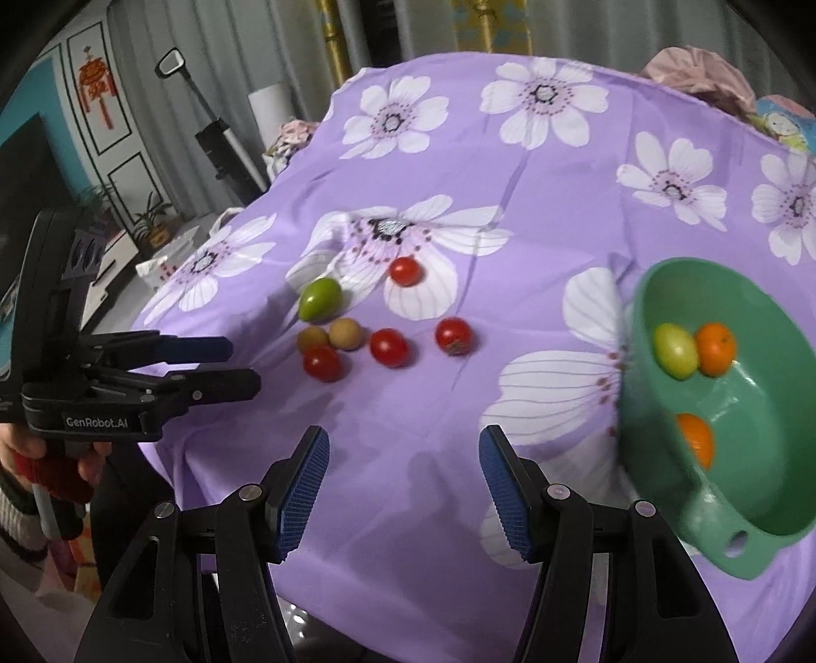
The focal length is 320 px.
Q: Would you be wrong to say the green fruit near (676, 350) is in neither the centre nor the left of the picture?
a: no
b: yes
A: a: no
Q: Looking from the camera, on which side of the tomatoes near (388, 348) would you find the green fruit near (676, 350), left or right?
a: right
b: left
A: a: right
